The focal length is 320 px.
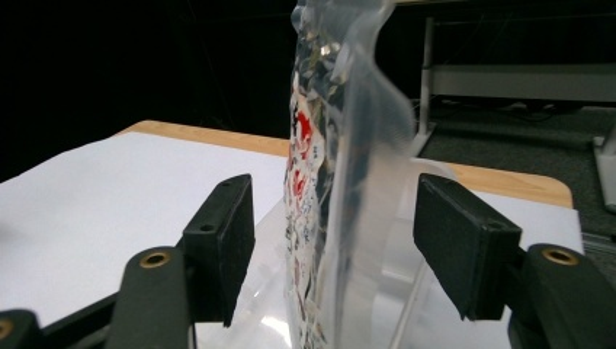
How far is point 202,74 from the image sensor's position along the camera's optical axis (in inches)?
60.03

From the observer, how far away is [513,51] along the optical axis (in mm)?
1583

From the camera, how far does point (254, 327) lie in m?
0.250

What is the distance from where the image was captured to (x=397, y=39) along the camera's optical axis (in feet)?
5.507

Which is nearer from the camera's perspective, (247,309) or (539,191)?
(247,309)

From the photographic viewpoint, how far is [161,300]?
0.177ft

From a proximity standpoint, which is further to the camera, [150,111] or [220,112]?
[220,112]

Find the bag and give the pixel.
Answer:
(327, 146)

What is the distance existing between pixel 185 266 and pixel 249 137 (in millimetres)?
513

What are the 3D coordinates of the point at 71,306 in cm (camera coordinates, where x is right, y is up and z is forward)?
(-22.0, -12.3, 29.3)

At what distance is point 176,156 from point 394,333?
42.3cm

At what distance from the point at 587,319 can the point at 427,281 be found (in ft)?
0.758

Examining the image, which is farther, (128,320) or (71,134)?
(71,134)

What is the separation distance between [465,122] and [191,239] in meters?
1.932

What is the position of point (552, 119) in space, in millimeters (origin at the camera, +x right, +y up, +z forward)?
(1290, 285, 1648)

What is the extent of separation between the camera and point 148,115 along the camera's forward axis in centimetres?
142.2

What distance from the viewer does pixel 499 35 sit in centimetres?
155.3

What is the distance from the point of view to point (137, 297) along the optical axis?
0.054m
